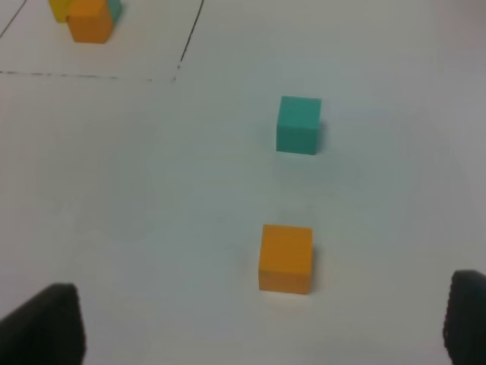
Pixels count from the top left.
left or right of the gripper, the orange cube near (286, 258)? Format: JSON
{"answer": "right"}
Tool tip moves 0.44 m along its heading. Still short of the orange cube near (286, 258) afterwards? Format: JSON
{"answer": false}
